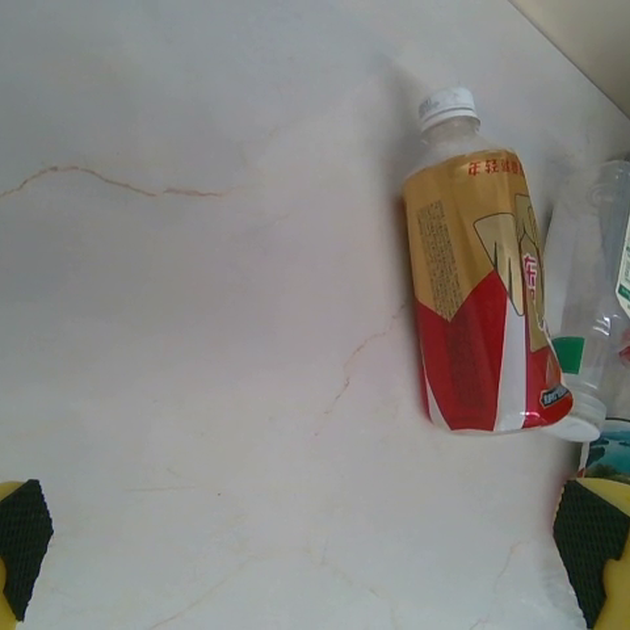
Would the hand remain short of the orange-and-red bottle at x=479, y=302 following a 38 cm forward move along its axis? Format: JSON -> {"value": false}
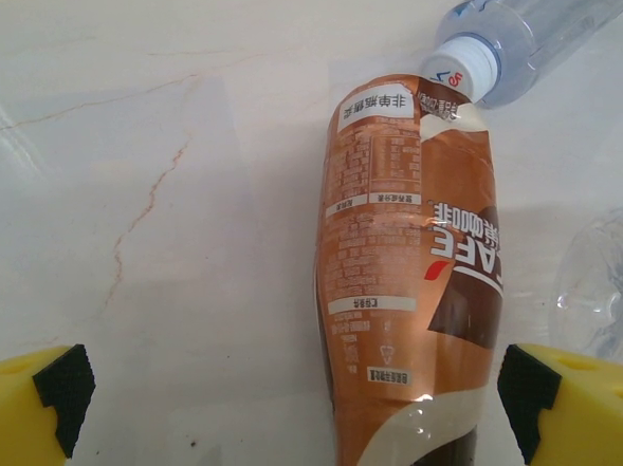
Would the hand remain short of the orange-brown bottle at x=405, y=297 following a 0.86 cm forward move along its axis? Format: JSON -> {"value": true}
